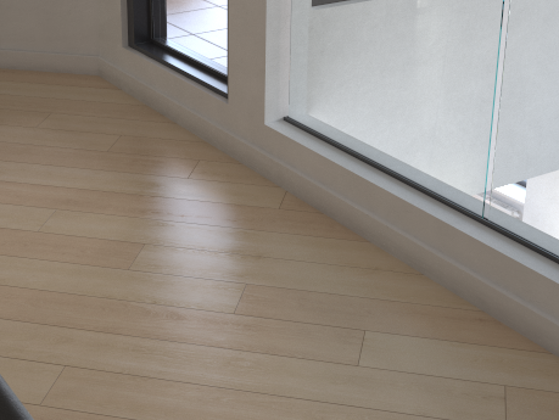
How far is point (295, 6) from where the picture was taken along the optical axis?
12.4 ft

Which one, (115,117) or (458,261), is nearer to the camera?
(458,261)

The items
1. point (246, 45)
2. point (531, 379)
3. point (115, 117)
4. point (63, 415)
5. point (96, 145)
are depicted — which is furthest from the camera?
point (115, 117)

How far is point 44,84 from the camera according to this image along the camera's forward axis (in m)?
4.91

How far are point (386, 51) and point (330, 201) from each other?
57cm

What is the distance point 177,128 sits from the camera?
14.6 ft

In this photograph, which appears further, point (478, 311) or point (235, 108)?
point (235, 108)

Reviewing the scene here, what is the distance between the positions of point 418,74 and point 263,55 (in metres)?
0.72

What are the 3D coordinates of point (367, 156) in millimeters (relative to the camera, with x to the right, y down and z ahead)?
(291, -180, 3634)

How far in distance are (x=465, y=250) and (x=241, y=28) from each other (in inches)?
49.6

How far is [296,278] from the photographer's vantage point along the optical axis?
332 centimetres

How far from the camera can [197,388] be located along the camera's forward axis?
2785 mm

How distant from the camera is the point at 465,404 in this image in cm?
277

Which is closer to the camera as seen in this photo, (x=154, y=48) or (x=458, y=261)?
(x=458, y=261)

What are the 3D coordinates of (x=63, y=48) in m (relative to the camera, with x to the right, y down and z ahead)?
(-1.02, -0.77, 5.03)

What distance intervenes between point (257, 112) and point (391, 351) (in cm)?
129

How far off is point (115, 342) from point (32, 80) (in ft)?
7.63

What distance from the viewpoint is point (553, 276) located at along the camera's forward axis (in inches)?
116

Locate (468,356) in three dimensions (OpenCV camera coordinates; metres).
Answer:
(0.50, 0.39, 2.96)

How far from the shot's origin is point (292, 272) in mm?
3355

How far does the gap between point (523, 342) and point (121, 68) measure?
2484 mm

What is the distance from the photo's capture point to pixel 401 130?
11.3 feet

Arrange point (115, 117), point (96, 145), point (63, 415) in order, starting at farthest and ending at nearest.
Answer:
point (115, 117), point (96, 145), point (63, 415)
